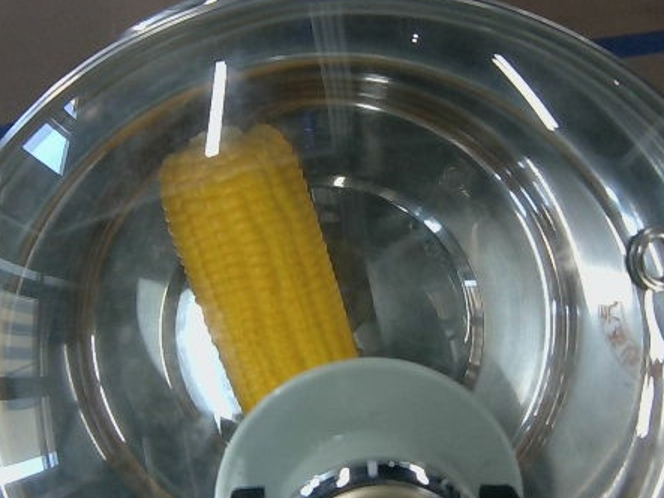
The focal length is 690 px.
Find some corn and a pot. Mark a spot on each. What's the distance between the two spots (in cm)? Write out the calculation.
Corn: pixel (242, 216), depth: about 23.0 cm
Pot: pixel (541, 239), depth: about 25.0 cm
Offset across the image: about 10.6 cm
Depth offset = 25.0 - 23.0 = 2.0 cm
Total distance = sqrt(offset across the image^2 + depth offset^2) = sqrt(10.6^2 + 2.0^2) = 10.8 cm
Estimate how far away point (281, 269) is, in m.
0.23
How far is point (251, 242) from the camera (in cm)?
23.1
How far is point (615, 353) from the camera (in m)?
0.24
